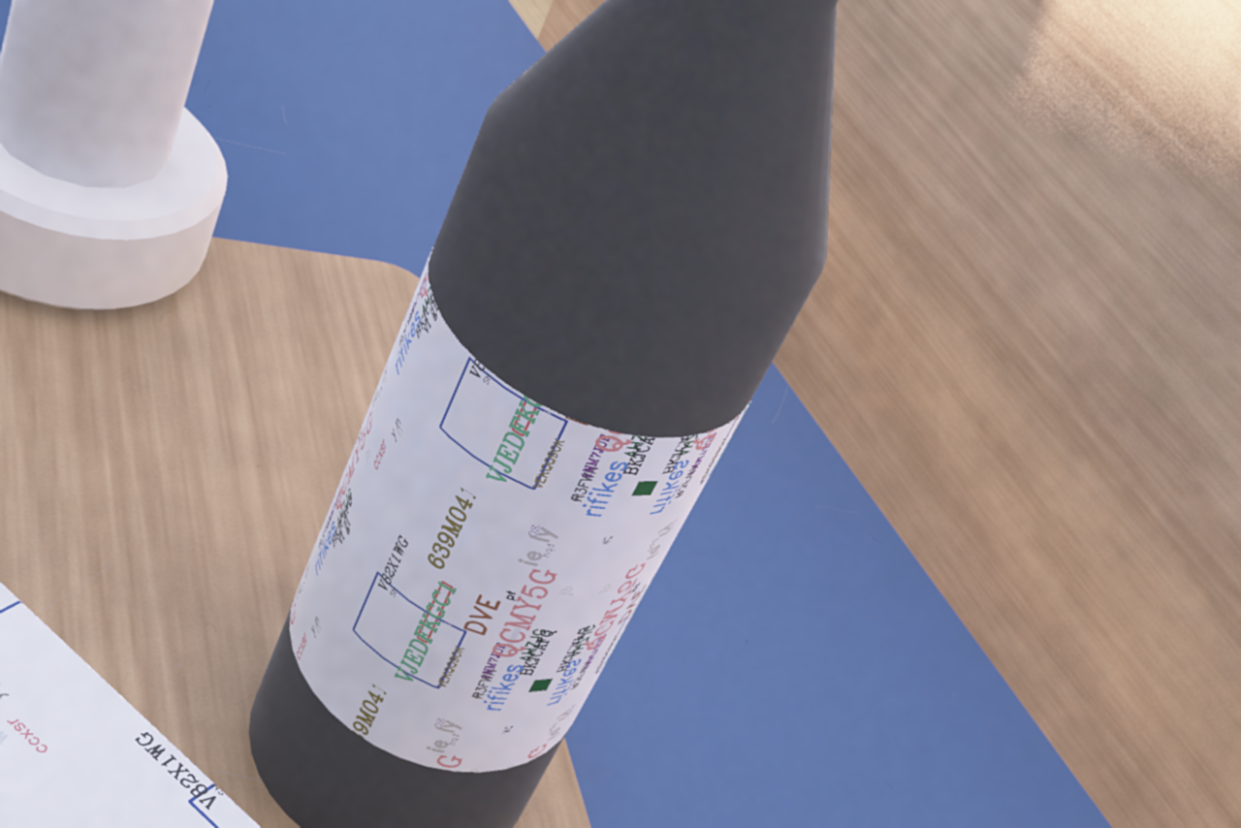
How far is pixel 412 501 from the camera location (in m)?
0.41

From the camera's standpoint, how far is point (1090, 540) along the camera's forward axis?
711 mm

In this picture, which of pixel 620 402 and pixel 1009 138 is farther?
pixel 1009 138

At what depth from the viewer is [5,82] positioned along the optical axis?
562 mm

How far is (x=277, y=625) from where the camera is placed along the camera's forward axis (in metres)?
0.52

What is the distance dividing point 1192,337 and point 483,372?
365mm

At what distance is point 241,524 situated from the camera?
0.54 m

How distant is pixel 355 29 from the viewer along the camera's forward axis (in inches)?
30.67

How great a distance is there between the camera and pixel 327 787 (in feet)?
1.51

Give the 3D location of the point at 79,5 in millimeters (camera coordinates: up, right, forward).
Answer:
(114, -151, 534)

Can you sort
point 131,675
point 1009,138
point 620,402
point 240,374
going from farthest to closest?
point 1009,138 > point 240,374 > point 131,675 > point 620,402

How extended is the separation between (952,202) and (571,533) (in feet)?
1.32

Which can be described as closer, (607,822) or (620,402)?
(620,402)

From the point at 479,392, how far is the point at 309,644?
0.10 m

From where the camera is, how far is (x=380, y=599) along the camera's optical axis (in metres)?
0.42

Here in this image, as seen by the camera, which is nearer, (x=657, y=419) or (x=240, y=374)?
(x=657, y=419)

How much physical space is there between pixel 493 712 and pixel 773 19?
17.5 cm

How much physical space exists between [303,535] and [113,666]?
78 millimetres

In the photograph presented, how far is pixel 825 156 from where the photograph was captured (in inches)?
14.77

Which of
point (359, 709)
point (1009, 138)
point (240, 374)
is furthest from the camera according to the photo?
point (1009, 138)

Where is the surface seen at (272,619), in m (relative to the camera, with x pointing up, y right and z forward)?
(-0.056, -0.094, 0.518)

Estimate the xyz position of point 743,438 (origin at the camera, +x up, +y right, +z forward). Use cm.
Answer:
(-0.9, 4.3, 66.7)

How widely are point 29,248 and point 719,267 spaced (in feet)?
0.91
